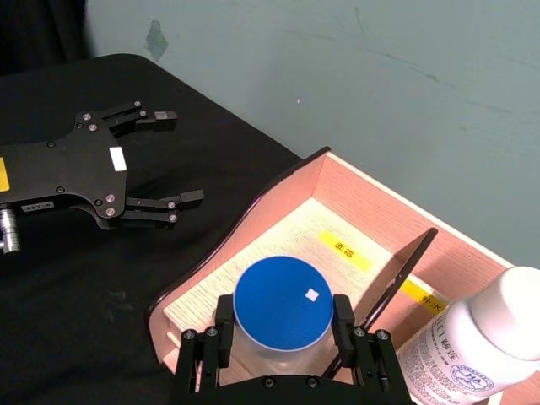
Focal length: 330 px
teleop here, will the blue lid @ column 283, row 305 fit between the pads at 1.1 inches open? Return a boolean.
False

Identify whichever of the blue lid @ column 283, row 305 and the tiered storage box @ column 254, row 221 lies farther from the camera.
I think the tiered storage box.

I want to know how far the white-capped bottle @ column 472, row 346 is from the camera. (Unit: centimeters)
15.6 centimeters from the camera.

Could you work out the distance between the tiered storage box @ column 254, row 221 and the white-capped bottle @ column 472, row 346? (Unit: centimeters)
Approximately 15.5 centimeters.

